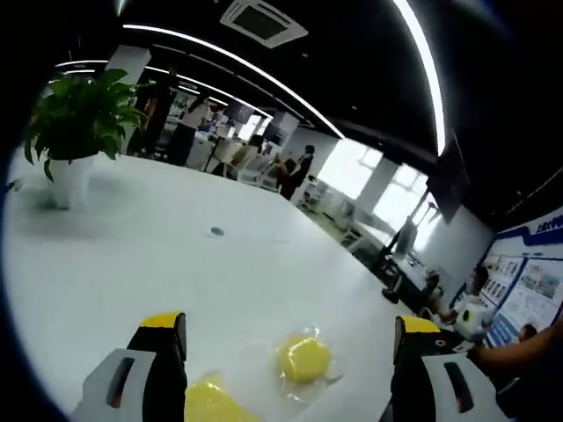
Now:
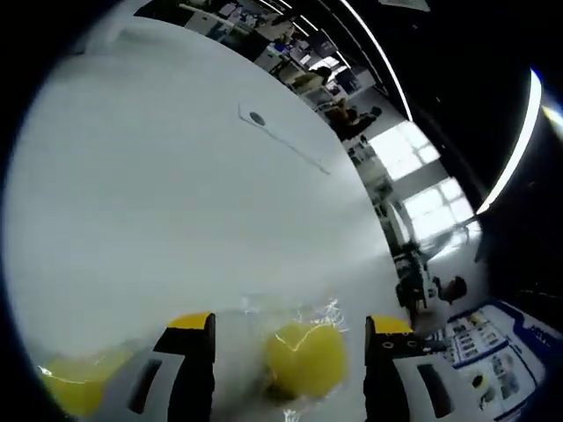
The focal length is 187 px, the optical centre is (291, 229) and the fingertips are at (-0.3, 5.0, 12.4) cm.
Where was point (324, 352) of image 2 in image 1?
[312, 352]
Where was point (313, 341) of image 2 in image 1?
[303, 347]
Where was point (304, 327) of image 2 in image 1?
[295, 341]
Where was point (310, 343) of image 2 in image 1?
[301, 348]
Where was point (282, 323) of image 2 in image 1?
[280, 346]
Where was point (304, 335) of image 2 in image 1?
[295, 345]
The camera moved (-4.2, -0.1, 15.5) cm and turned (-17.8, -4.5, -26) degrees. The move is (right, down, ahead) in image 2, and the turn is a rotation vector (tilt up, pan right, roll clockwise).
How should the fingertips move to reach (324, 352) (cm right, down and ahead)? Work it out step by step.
Match in image 1: (312, 352)
Lens distortion: too large to triangulate
Depth ≈ 14.0 cm
Right of the camera ≈ 3.0 cm
Down from the camera ≈ 11.2 cm
Offset = (right, down, depth) − fingertips = (3.0, 11.2, 14.0) − (-0.3, 5.0, 12.4) = (3.3, 6.2, 1.6) cm
Between the fingers? no
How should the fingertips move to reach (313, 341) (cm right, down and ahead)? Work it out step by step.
Match in image 1: (303, 347)
Lens distortion: too large to triangulate
Depth ≈ 13.8 cm
Right of the camera ≈ 1.9 cm
Down from the camera ≈ 9.6 cm
Offset = (right, down, depth) − fingertips = (1.9, 9.6, 13.8) − (-0.3, 5.0, 12.4) = (2.2, 4.6, 1.4) cm
Between the fingers? no
